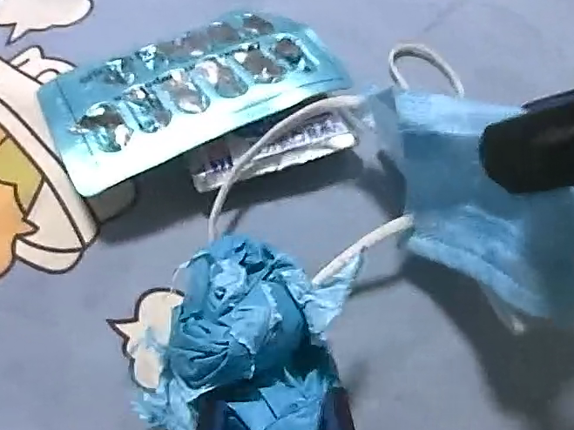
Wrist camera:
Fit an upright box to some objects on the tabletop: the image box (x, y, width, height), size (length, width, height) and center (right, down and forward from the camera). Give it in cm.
1. blue blister pack: [38, 11, 312, 185]; [9.4, 5.6, 1.6]; [-3.3, -4.3, 17.7] cm

